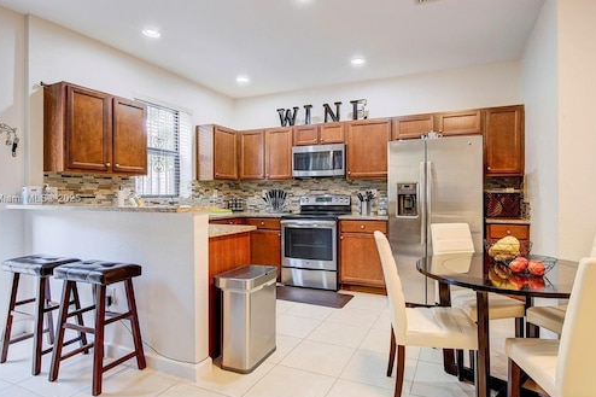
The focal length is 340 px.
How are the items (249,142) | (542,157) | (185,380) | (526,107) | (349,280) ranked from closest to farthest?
(185,380) < (542,157) < (526,107) < (349,280) < (249,142)

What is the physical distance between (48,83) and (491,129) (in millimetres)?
4594

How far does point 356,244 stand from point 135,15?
3.33m

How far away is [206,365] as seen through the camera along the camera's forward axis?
2329 mm

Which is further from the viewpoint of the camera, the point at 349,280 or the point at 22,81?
the point at 349,280

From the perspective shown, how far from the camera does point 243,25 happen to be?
10.7 ft

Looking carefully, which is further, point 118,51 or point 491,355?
point 118,51

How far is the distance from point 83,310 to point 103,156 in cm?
160

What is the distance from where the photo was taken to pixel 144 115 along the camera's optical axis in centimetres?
382

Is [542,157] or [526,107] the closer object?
[542,157]

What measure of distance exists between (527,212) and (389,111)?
218cm

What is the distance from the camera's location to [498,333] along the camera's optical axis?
2949 millimetres

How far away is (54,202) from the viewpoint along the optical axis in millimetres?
3207

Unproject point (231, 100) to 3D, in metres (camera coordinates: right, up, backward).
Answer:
(-1.11, 1.65, -5.79)

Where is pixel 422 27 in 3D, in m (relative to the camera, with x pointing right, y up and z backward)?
(1.21, 1.66, -3.24)

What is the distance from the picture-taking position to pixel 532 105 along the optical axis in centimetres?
331

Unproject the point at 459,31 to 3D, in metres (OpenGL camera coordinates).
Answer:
(1.62, 1.67, -3.34)

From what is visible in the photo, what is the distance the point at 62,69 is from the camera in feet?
11.1

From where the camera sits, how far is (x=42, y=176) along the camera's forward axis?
10.6 ft

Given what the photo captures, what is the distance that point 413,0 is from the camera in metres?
2.80

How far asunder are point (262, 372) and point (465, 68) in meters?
4.23

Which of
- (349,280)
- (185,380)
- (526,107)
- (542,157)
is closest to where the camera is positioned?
(185,380)

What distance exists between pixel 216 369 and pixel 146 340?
55cm
